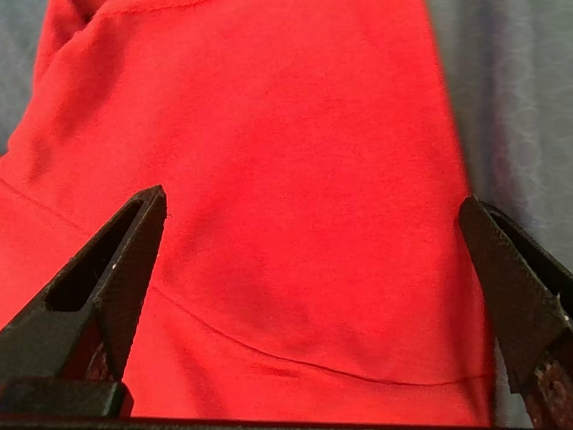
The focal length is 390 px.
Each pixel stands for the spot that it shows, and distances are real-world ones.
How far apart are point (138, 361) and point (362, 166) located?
0.353 ft

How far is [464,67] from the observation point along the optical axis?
0.118m

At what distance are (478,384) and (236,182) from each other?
9.7cm

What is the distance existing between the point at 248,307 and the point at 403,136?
0.246ft

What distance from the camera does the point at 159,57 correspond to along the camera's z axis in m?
0.139

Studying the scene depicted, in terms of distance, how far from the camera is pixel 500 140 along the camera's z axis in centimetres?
11.5

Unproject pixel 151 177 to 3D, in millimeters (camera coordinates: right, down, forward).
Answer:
(-49, -14, 140)

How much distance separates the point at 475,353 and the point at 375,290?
0.033 meters

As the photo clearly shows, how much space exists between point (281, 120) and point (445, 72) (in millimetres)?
54

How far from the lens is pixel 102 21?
0.140m

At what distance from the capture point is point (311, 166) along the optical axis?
0.419 ft

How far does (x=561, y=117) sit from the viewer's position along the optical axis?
11.2cm

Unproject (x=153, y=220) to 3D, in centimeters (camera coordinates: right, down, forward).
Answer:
(-3.6, 0.1, 10.3)

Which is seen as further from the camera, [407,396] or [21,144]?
[21,144]

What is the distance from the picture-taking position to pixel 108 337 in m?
0.075

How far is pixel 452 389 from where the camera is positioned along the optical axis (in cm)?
11.2

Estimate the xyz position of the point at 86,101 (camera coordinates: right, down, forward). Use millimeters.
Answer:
(-75, -43, 143)

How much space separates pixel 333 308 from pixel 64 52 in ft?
0.436

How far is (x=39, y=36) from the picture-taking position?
0.159 metres
